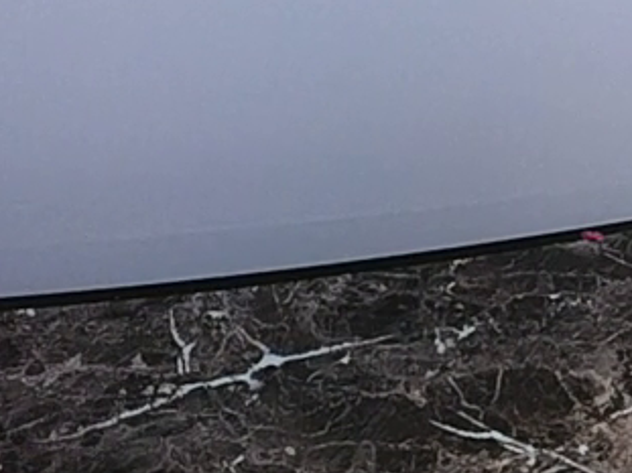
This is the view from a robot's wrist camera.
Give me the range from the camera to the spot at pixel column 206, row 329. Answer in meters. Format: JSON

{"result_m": 0.568}

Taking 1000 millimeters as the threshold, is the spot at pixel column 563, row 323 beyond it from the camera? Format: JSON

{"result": false}

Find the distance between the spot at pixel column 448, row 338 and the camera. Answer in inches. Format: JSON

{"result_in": 22.1}

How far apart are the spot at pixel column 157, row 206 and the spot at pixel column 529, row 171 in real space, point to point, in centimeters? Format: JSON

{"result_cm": 34.4}

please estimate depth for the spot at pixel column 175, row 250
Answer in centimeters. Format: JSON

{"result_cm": 61.6}

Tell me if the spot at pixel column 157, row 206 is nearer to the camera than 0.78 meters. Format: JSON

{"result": true}

